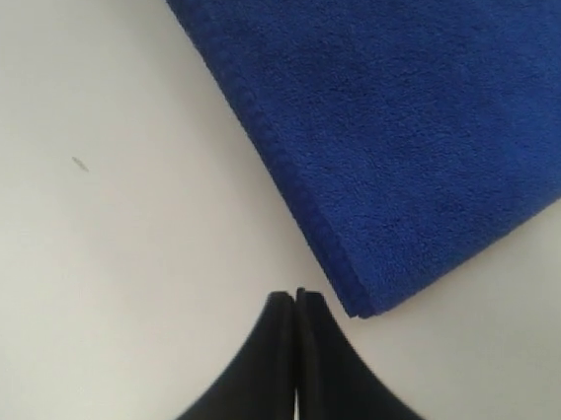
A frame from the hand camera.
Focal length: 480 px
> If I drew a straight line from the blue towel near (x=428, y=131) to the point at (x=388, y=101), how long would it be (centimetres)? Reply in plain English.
Measured in 3D, the distance from the blue towel near (x=428, y=131) to the point at (x=388, y=101) is 1.9 centimetres.
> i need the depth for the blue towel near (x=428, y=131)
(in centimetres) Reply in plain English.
The z-distance from the camera to the blue towel near (x=428, y=131) is 18.1 centimetres.
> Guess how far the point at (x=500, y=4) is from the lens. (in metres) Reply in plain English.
The camera is separated from the point at (x=500, y=4) by 0.185 metres.
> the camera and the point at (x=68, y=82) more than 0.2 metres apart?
No.
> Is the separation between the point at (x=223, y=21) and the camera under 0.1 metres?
No.
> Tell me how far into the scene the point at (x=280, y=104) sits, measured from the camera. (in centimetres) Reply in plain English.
The point at (x=280, y=104) sits 16.9 centimetres from the camera.
